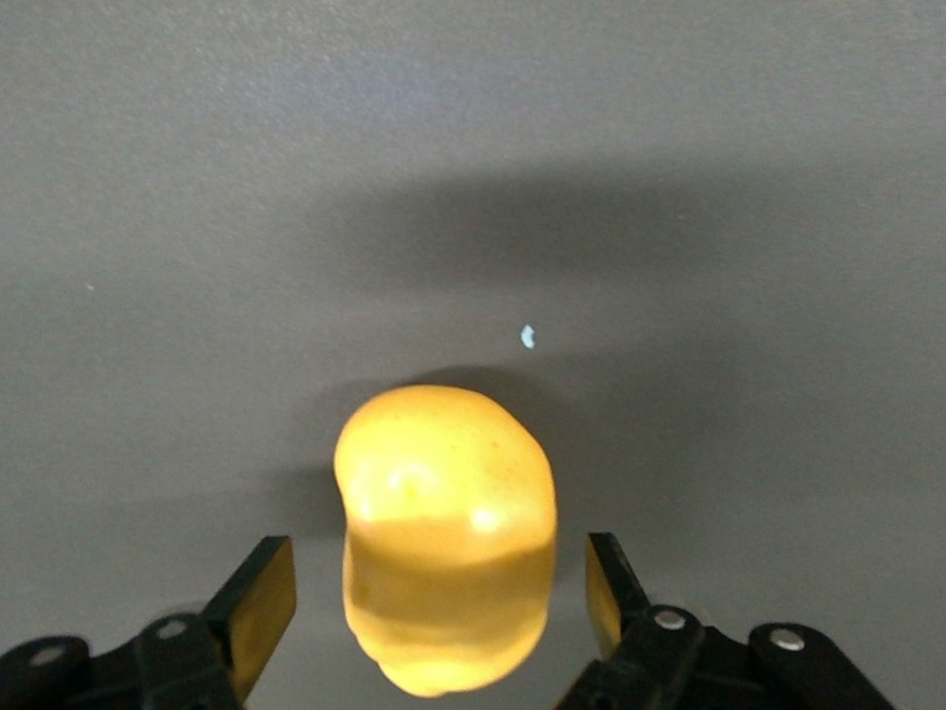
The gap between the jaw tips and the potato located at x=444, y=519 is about 3.8 cm.
